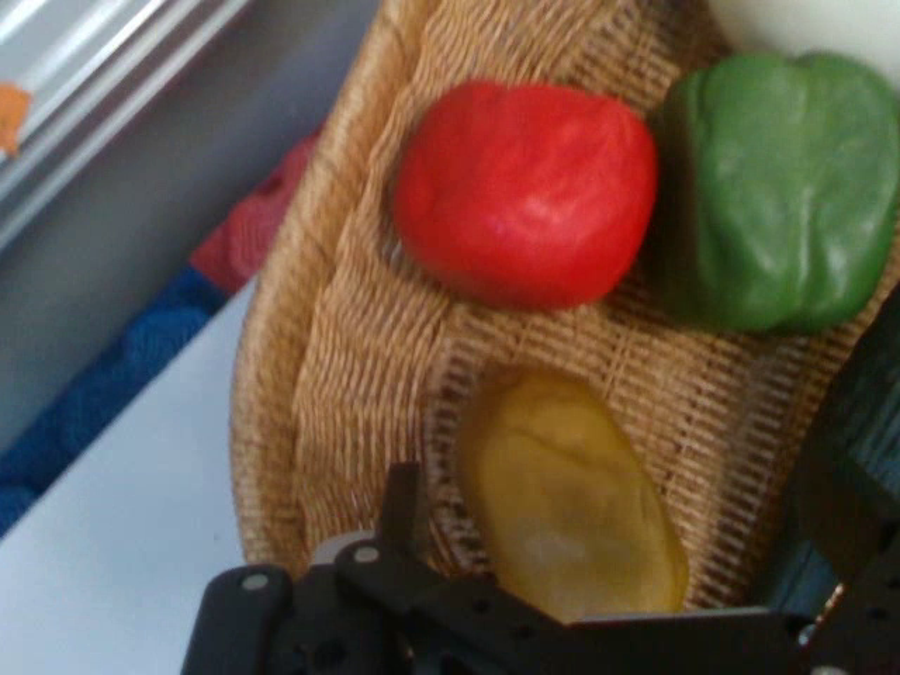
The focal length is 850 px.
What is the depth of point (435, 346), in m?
0.284
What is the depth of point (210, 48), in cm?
48.2
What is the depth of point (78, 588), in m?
0.310
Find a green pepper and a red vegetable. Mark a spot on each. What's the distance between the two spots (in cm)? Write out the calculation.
Green pepper: at (781, 190), depth: about 23.1 cm
Red vegetable: at (523, 190), depth: about 23.0 cm
Difference across the image: about 6.9 cm
Depth difference = 23.1 - 23.0 = 0.1 cm
Distance = sqrt(difference across the image^2 + depth difference^2) = sqrt(6.9^2 + 0.1^2) = 6.9 cm
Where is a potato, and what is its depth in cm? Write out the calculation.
Position in the image: (571, 492)
Edges: (480, 536), (644, 469)
Span in pixels = sqrt((644 - 480)^2 + (536 - 469)^2) = 177 px
Actual span: about 4.6 cm
Distance from the camera = focal length * actual span / span in pixels = 850 * 4.6 / 177 = 22.1 cm
